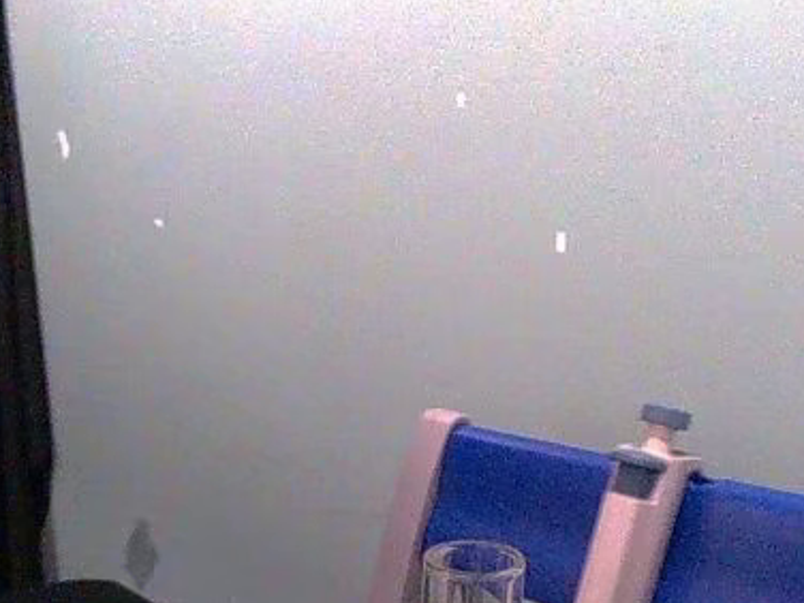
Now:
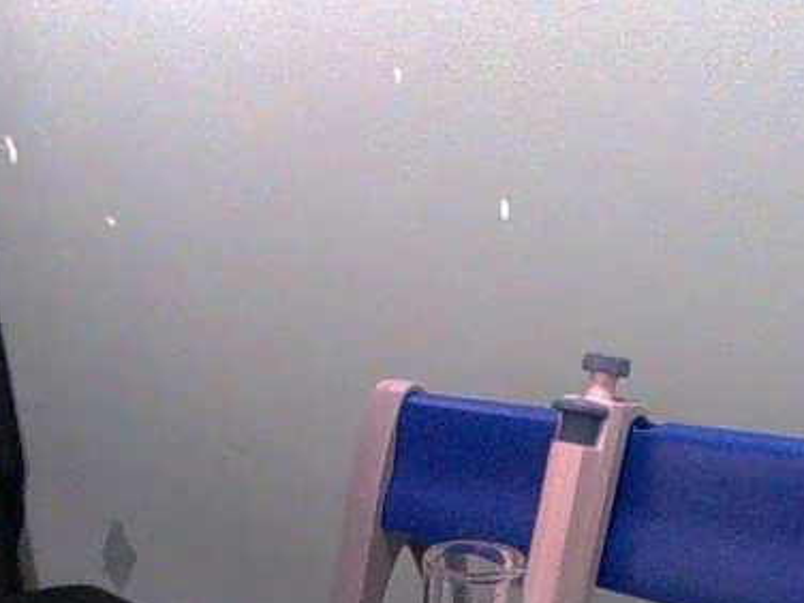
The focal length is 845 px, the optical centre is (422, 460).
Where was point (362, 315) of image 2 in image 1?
[406, 336]
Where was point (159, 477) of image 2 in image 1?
[189, 482]
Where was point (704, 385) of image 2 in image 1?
[756, 435]
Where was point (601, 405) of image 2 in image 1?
[659, 459]
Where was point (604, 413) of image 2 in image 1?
[661, 468]
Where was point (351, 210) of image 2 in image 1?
[402, 231]
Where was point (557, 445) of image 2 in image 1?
[611, 496]
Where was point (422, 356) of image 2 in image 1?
[470, 383]
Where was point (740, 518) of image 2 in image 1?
[797, 586]
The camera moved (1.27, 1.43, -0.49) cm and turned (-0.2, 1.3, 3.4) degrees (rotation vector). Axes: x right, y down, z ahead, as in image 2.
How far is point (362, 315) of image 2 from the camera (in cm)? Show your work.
In image 1: (406, 336)
Lens distortion: small
Corrected for the turn = (406, 336) rotated by (0.2, -1.3, -3.4) degrees = (379, 335)
Parallax in y = 335 − 315 = 20 px
Pixels from centre = 335 − 460 = -125 px
Depth = (focal length × move down − pixels from centre × move ahead) ÷ parallax = (845 × 1.43 − (-125) × (-0.49)) ÷ 20 = (1208.35 − 61.25) ÷ 20 = 1147.1 ÷ 20 = 57.4 cm
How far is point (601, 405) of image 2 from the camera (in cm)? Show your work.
In image 1: (659, 459)
Lens distortion: small
Corrected for the turn = (659, 459) rotated by (0.2, -1.3, -3.4) degrees = (638, 443)
Parallax in y = 443 − 405 = 38 px
Pixels from centre = 443 − 460 = -17 px
Depth = (focal length × move down − pixels from centre × move ahead) ÷ parallax = (845 × 1.43 − (-17) × (-0.49)) ÷ 38 = (1208.35 − 8.33) ÷ 38 = 1200.02 ÷ 38 = 31.6 cm
